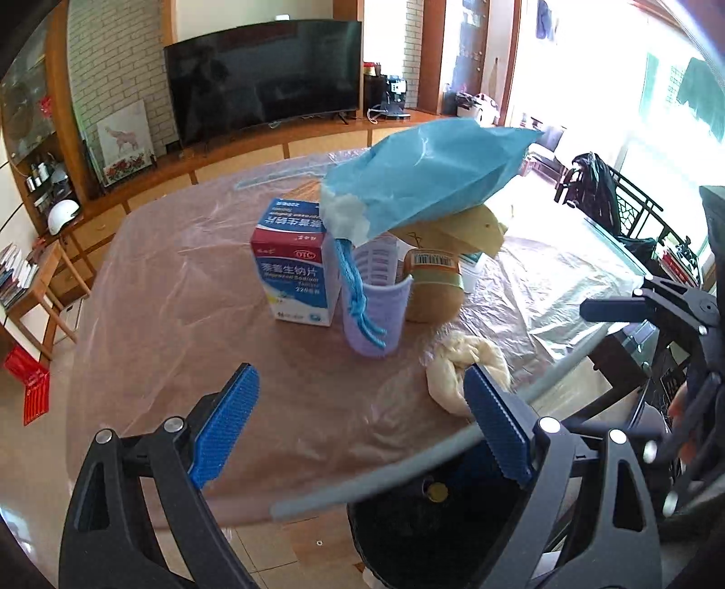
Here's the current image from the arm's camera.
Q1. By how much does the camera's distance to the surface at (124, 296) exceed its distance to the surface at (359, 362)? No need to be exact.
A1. Roughly 3 cm.

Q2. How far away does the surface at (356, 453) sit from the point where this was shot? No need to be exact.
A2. Maybe 14 cm.

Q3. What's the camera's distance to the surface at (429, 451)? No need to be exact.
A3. The surface at (429, 451) sits about 12 cm away.

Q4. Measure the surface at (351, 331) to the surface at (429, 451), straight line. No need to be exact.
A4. 9 cm

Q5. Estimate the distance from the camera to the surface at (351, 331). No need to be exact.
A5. Approximately 17 cm.

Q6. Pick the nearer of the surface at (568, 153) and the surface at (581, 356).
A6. The surface at (581, 356).

